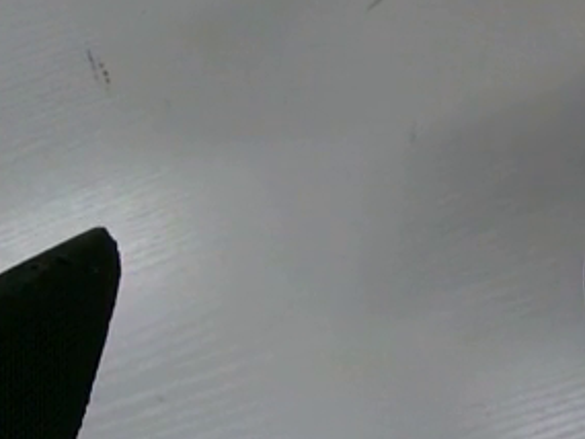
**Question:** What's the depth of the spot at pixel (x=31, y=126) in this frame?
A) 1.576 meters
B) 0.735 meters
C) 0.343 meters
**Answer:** C

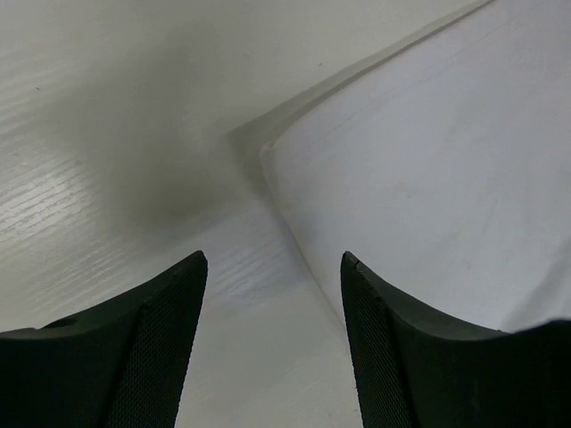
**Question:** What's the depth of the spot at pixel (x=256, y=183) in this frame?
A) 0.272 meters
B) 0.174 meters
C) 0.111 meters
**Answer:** B

